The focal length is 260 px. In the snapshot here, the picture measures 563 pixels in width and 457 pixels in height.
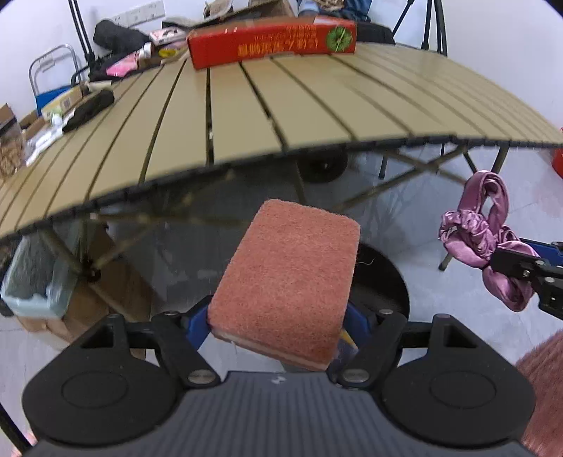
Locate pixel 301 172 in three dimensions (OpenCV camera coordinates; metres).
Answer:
(0.073, -0.215, 0.870)

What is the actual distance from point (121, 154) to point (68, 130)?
24.2 cm

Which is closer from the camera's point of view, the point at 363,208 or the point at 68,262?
the point at 68,262

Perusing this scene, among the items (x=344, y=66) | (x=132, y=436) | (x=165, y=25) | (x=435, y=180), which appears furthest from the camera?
(x=435, y=180)

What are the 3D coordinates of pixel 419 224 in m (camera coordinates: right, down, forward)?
(0.453, -0.035, 0.767)

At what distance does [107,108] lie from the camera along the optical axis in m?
0.353

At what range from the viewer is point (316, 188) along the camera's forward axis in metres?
0.895

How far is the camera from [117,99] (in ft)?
1.232

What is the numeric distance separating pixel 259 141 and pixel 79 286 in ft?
1.343

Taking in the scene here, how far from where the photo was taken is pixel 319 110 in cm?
24.1

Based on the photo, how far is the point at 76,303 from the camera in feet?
1.140

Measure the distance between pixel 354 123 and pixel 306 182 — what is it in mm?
702

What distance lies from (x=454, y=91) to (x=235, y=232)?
2.233 feet

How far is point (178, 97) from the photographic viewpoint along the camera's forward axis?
1.020 feet

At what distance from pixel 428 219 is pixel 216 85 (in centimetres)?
76.0

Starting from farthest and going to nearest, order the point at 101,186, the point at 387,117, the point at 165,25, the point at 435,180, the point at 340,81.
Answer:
the point at 435,180 > the point at 165,25 > the point at 340,81 > the point at 387,117 > the point at 101,186

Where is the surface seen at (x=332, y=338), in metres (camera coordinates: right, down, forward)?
(0.024, 0.048, 0.114)

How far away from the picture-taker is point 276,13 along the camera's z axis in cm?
60.3

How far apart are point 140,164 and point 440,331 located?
0.241 meters

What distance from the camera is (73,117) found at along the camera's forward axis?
1.042 feet

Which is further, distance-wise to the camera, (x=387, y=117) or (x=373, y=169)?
(x=373, y=169)

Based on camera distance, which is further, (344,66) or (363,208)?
(363,208)

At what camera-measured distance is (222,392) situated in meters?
0.053
